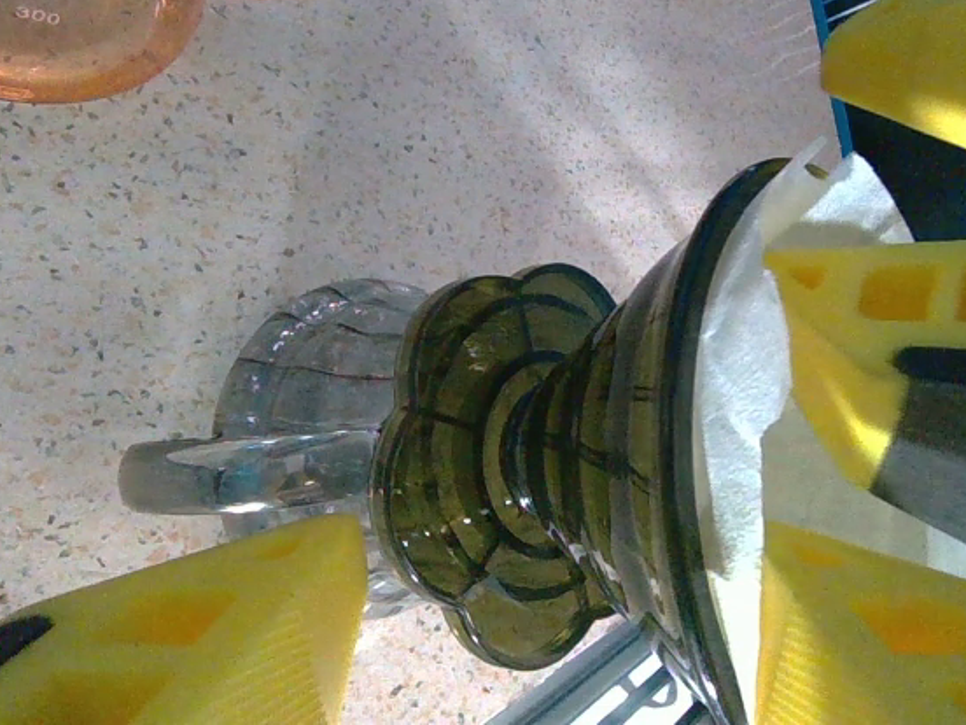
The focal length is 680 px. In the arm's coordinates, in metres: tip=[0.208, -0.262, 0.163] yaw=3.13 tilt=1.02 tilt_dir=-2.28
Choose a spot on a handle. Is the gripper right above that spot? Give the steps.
Handle: pixel (254, 477)
Where the gripper would land: (169, 507)
Gap right in the picture ≈ -0.006 m, after correcting for the viewing angle (in raw pixels, the point is right of the landing spot)
Gap up in the picture ≈ 0.009 m
Picture right, in the arm's axes = (cos(yaw), sin(yaw)) = (cos(3.13), sin(3.13)) = (-1.000, 0.012)
Picture up, in the arm's axes = (-sin(yaw), cos(yaw)) = (-0.012, -1.000)
Move = gap right · picture right + gap up · picture up = -0.006 · (-1.000, 0.012) + 0.009 · (-0.012, -1.000) = (0.006, -0.009) m
New position = tip + move = (0.208, -0.262) + (0.006, -0.009) = (0.214, -0.271) m
Length of the move = √(0.006² + (-0.009)²) = 0.011 m
Lined up (within 0.02 m)? 0.011 < 0.02, so yes
